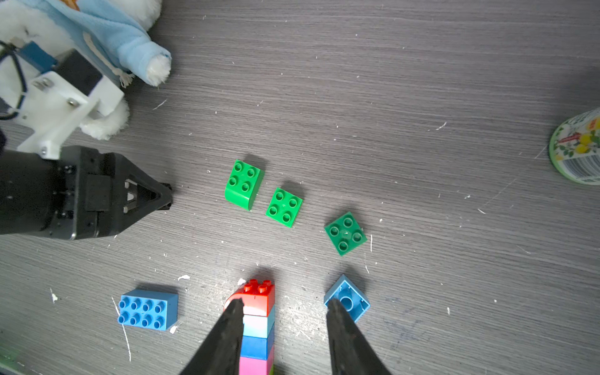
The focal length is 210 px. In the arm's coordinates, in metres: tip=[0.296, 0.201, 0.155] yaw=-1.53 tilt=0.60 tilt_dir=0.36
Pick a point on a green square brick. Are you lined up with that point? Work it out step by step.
Green square brick: pixel (344, 232)
Spot straight below the gripper: (317, 251)
Offset right in the image: about 0.029 m
Offset up in the image: about 0.023 m
Image right, in the arm's axes = (cos(yaw), sin(yaw)) = (cos(-1.53), sin(-1.53)) = (0.041, -0.999)
Image up, in the arm's axes = (-sin(yaw), cos(yaw)) = (0.999, 0.041)
Move = offset right * image right + offset up * image up = 0.029 * (0.041, -0.999) + 0.023 * (0.999, 0.041) = (0.024, -0.028) m
Goal = tip + move = (0.296, 0.201) + (0.024, -0.028) = (0.320, 0.173) m
Distance to move = sqrt(0.024^2 + (-0.028)^2) = 0.037 m
Lined up (within 0.02 m)? 0.037 >= 0.02, so no
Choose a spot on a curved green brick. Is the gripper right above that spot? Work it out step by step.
Curved green brick: pixel (244, 180)
Spot straight below the gripper: (317, 251)
Offset right in the image: about -0.079 m
Offset up in the image: about 0.073 m
Image right, in the arm's axes = (cos(yaw), sin(yaw)) = (cos(-1.53), sin(-1.53)) = (0.041, -0.999)
Image up, in the arm's axes = (-sin(yaw), cos(yaw)) = (0.999, 0.041)
Move = offset right * image right + offset up * image up = -0.079 * (0.041, -0.999) + 0.073 * (0.999, 0.041) = (0.070, 0.082) m
Goal = tip + move = (0.296, 0.201) + (0.070, 0.082) = (0.366, 0.283) m
Distance to move = sqrt(0.070^2 + 0.082^2) = 0.108 m
Lined up (within 0.02 m)? 0.108 >= 0.02, so no
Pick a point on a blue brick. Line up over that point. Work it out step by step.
Blue brick: pixel (148, 309)
Spot straight below the gripper: (317, 251)
Offset right in the image: about -0.192 m
Offset up in the image: about -0.065 m
Image right, in the arm's axes = (cos(yaw), sin(yaw)) = (cos(-1.53), sin(-1.53)) = (0.041, -0.999)
Image up, in the arm's axes = (-sin(yaw), cos(yaw)) = (0.999, 0.041)
Move = offset right * image right + offset up * image up = -0.192 * (0.041, -0.999) + (-0.065) * (0.999, 0.041) = (-0.073, 0.189) m
Goal = tip + move = (0.296, 0.201) + (-0.073, 0.189) = (0.223, 0.390) m
Distance to move = sqrt((-0.073)^2 + 0.189^2) = 0.203 m
Already lined up (within 0.02 m)? 0.203 >= 0.02, so no
